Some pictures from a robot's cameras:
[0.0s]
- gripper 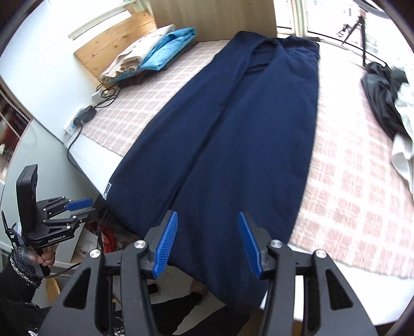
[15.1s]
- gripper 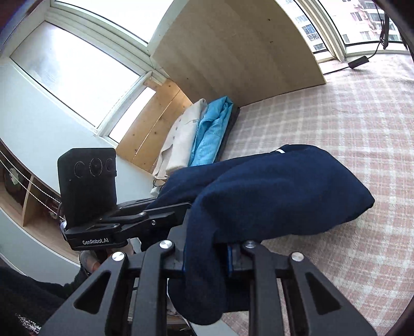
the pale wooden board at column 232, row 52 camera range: 14.1 inches
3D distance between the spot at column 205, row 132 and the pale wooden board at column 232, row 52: 10.3 inches
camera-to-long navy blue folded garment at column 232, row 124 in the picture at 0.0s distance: 8.2 inches
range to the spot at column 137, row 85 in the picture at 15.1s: 24.6 inches
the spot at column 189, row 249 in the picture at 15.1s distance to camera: 2.8 inches
